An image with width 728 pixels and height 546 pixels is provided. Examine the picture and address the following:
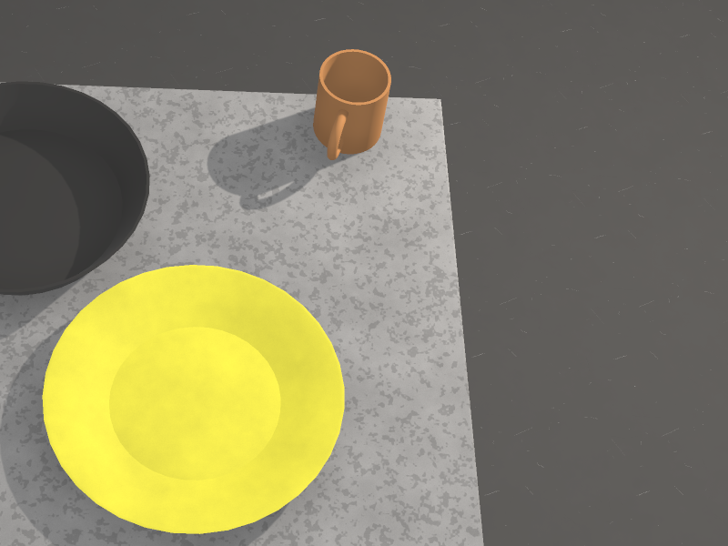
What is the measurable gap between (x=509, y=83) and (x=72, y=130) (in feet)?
4.367

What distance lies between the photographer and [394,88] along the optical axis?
2446 mm

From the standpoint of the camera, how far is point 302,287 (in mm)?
1245

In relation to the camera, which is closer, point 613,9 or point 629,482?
point 629,482

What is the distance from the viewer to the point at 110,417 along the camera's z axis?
114.7 cm

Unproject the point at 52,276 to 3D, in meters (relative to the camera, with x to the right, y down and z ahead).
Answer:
(-0.288, 0.003, 1.216)

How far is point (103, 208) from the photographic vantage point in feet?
4.137

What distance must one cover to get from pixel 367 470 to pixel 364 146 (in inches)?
13.78

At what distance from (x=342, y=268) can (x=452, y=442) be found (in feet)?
0.667

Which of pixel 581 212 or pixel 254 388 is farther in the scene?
pixel 581 212

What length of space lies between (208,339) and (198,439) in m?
0.100

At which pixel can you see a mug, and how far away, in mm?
(348,117), 1285 mm

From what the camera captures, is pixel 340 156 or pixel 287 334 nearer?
pixel 287 334

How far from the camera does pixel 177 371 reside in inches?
46.38

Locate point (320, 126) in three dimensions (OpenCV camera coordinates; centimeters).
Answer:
(-4.3, -14.7, 132.1)

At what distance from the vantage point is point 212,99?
1352mm

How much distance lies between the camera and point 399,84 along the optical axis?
2.453 m

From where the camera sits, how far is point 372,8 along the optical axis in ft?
8.355
